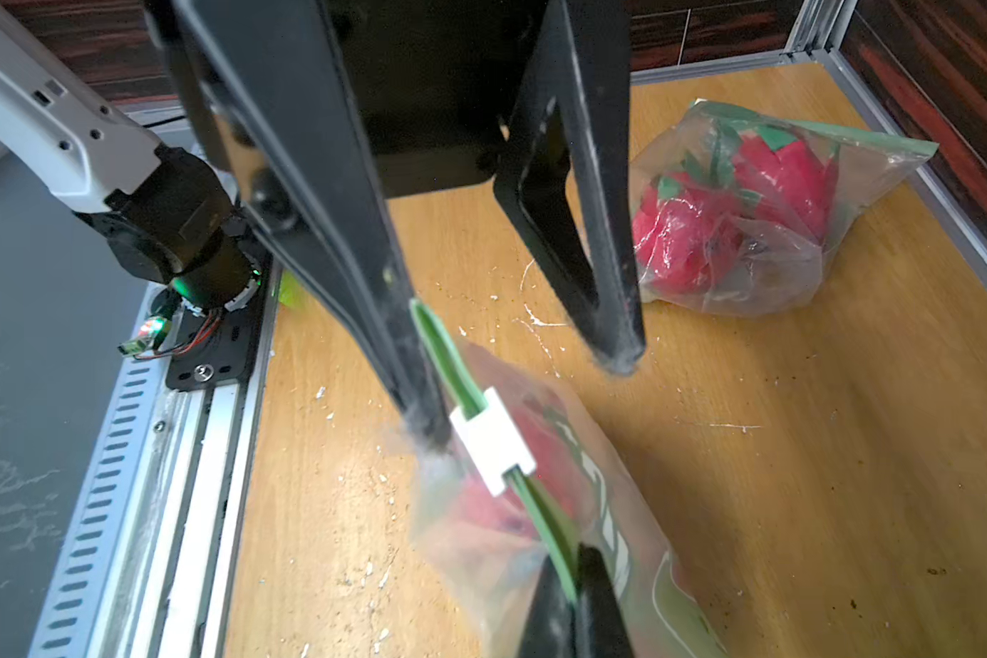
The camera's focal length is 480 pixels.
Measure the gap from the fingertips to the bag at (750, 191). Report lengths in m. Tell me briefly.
The Euclidean distance from the gripper fingertips to the bag at (750, 191) is 0.397 metres.
